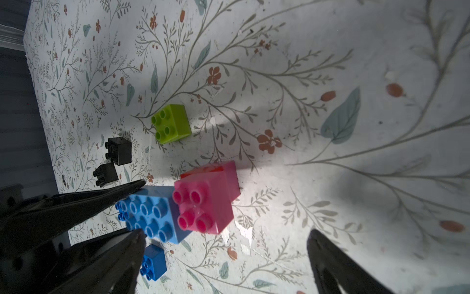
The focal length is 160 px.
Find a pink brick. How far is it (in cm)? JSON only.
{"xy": [201, 194], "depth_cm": 9.6}
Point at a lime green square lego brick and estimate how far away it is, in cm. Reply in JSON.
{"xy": [170, 121], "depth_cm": 16.6}
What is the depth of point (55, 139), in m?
0.476
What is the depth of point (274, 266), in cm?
14.5
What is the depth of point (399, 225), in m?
0.096
